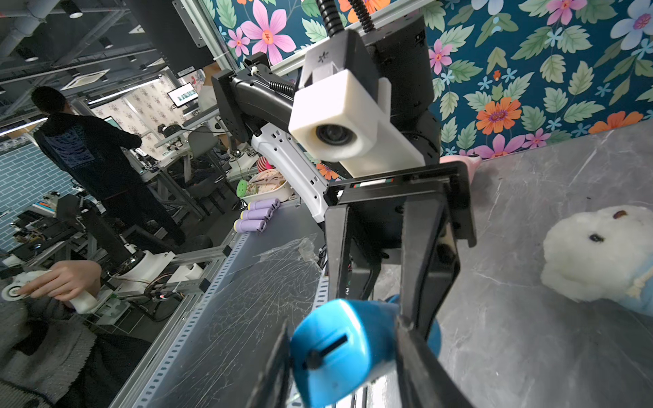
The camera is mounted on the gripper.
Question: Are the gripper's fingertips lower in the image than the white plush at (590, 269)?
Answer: yes

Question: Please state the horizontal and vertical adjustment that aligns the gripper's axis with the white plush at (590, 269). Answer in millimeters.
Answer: 306 millimeters to the right, 109 millimeters down

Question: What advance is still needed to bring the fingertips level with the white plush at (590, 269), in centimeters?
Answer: around 15.2 centimeters

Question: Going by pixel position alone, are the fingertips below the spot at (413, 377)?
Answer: no

